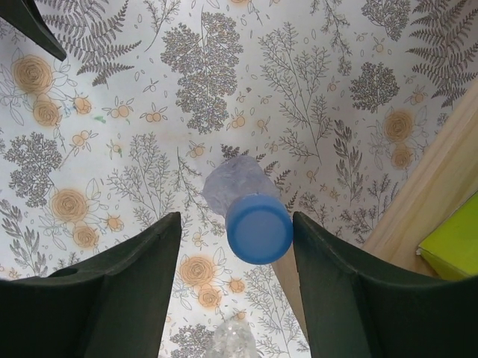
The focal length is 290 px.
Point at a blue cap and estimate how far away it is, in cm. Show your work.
Pixel: (259, 230)
Edge pixels: (255, 195), (263, 264)
Apparent size = √((263 − 255)² + (264 − 195)²) = 69 px
Physical size ≈ 3.4 cm
Depth = focal length × physical size ÷ apparent size = 290 × 3.4 ÷ 69 = 14.3 cm
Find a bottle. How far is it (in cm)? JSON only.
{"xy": [256, 214], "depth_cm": 13.9}
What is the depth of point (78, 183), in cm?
33.6
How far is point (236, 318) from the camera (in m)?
0.394
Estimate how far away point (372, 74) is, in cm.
35.1
